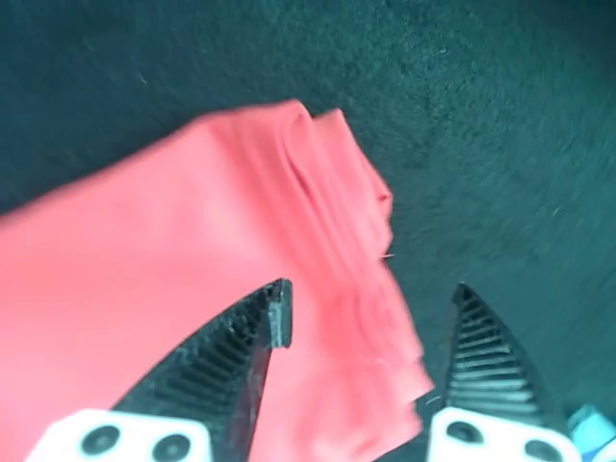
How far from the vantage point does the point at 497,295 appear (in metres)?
0.209

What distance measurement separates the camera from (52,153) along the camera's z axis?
18.3 centimetres

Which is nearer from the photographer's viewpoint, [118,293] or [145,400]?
[145,400]

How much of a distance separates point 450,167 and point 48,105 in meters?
0.172

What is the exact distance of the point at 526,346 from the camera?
21.5 centimetres

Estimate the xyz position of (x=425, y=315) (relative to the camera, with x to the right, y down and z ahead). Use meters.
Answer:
(0.058, 0.043, 0.208)

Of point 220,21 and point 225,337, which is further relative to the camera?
point 220,21

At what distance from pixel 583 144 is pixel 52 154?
0.231 metres

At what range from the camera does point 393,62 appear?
185 mm

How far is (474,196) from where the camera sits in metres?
0.198

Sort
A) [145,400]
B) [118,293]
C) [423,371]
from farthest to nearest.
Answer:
[423,371]
[118,293]
[145,400]

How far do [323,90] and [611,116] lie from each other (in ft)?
0.427

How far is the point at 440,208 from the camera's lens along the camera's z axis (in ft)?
0.654

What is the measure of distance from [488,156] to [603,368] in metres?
0.126

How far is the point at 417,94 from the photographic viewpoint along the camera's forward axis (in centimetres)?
18.8

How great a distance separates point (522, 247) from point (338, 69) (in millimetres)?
118

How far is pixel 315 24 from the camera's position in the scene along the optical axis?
0.181 m

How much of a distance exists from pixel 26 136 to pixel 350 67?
137 millimetres

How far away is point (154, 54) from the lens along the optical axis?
7.04 inches

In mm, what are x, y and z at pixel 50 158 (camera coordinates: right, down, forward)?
(-105, -28, 183)

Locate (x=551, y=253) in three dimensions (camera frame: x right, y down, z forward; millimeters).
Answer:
(117, 13, 206)

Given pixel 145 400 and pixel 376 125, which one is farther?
pixel 376 125

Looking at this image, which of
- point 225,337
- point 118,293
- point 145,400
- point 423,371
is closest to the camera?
point 145,400
